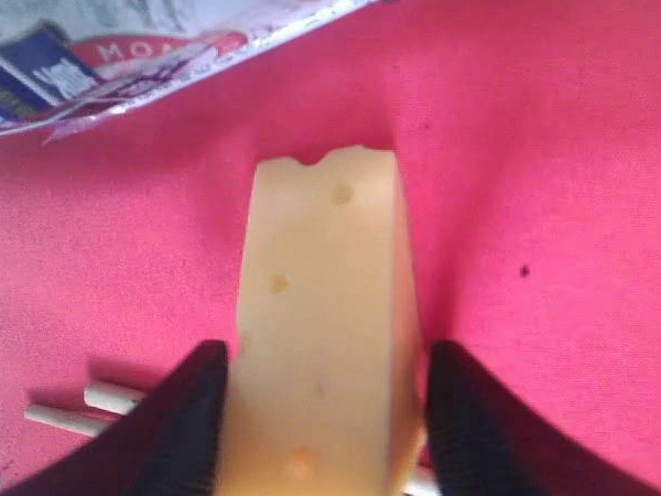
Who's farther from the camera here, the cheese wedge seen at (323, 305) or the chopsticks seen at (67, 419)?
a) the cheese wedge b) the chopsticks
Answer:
b
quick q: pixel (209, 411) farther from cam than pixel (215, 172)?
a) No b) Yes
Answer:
a
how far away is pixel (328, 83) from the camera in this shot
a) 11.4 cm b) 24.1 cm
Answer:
a
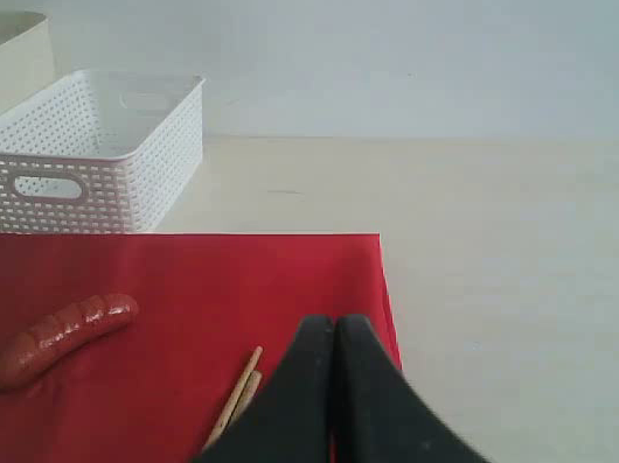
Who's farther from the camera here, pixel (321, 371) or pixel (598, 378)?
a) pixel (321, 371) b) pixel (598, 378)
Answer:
b
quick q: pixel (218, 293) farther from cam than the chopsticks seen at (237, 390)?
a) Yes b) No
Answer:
a
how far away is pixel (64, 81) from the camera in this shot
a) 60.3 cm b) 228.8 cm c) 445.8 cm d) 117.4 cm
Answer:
a
